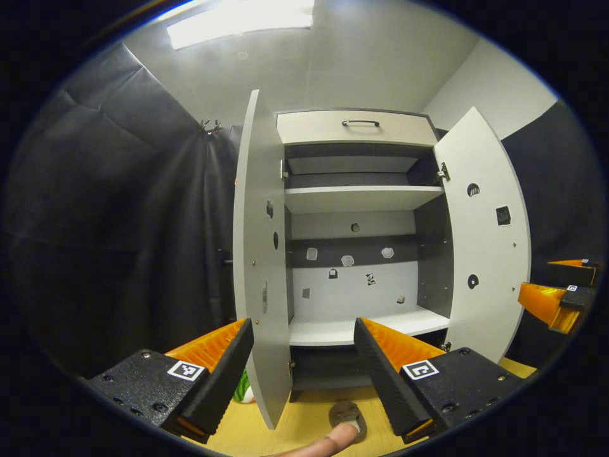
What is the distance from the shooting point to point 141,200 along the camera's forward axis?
0.481m

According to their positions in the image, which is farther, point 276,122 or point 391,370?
point 276,122

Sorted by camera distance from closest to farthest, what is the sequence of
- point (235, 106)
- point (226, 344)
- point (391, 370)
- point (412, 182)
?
1. point (391, 370)
2. point (226, 344)
3. point (412, 182)
4. point (235, 106)

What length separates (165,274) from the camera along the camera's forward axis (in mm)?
567

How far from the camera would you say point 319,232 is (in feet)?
2.426

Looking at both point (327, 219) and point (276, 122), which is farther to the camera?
point (327, 219)

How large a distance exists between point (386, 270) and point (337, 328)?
0.310 metres

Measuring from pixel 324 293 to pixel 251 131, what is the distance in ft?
2.095

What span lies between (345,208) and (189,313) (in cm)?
72.7

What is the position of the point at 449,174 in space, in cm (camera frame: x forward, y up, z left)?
(43.1, 17.0, -39.4)

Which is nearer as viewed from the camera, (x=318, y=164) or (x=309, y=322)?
(x=309, y=322)

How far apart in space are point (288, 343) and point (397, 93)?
7.795ft

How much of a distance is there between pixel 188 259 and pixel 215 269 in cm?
13.7

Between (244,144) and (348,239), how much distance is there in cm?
56.2

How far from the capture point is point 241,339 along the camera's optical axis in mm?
116

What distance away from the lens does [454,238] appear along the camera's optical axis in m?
0.434

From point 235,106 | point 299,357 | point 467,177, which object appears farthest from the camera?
point 235,106

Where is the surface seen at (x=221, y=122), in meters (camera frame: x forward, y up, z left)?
(0.929, 0.678, 0.466)

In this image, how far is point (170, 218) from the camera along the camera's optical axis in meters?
0.631

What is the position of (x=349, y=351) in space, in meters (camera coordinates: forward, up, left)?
(0.628, -0.530, -0.175)

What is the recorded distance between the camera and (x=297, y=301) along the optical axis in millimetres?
710

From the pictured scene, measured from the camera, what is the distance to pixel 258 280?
10.64 inches

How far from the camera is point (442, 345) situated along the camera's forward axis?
1.294 ft
